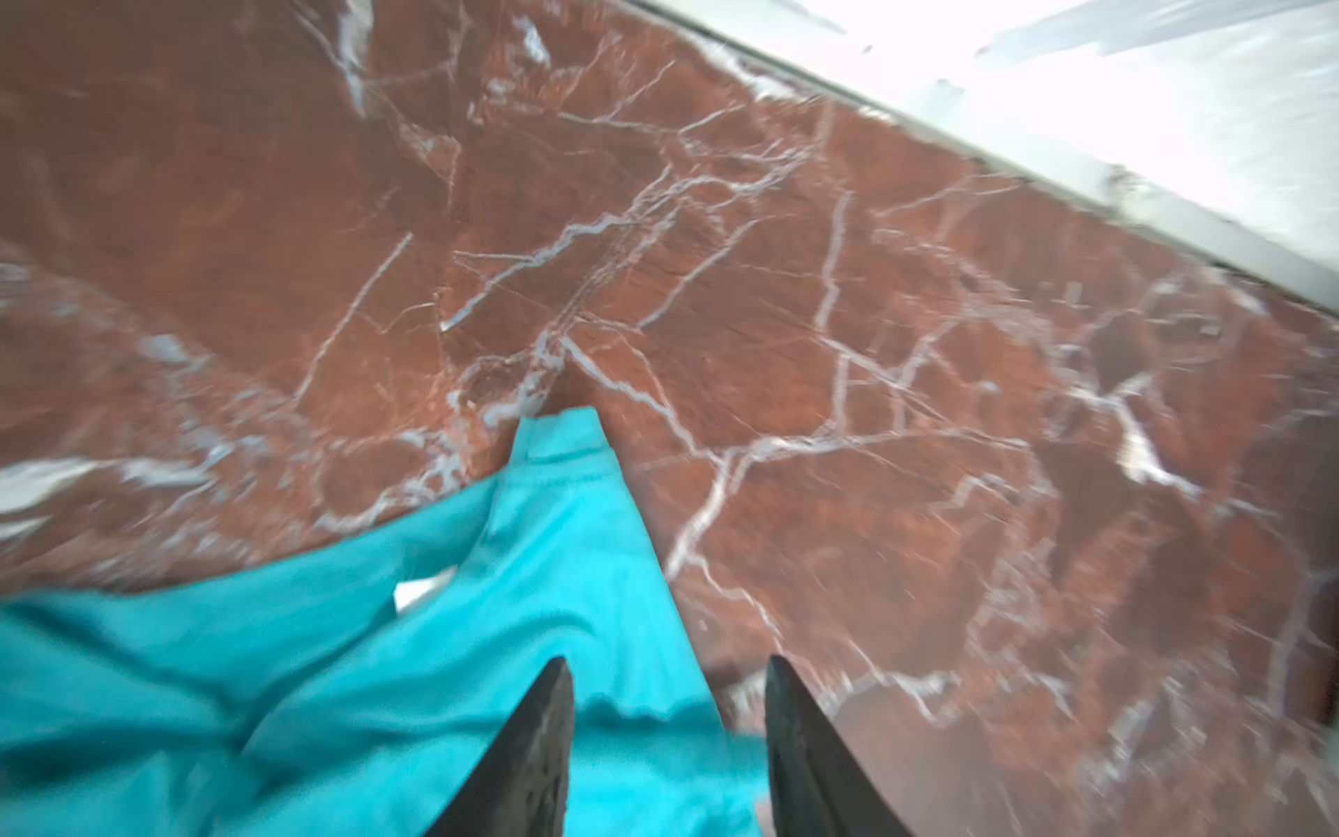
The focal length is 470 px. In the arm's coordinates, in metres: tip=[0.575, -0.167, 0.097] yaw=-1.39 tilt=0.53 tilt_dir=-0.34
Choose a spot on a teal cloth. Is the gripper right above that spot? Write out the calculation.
Teal cloth: pixel (248, 702)
Where the gripper would land: (601, 568)
Gap right in the picture ≈ -0.106 m
Gap up in the picture ≈ -0.030 m
Picture right, in the arm's axes = (cos(yaw), sin(yaw)) = (cos(-1.39), sin(-1.39)) = (0.180, -0.984)
Picture up, in the arm's axes = (-sin(yaw), cos(yaw)) = (0.984, 0.180)
Move = gap right × picture right + gap up × picture up = -0.106 × (0.180, -0.984) + (-0.030) × (0.984, 0.180) = (-0.049, 0.099) m
Goal = tip + move = (0.575, -0.167) + (-0.049, 0.099) = (0.526, -0.068) m
Length of the move = √((-0.049)² + 0.099²) = 0.110 m
Lined up (within 0.02 m)? 0.110 ≥ 0.02, so no
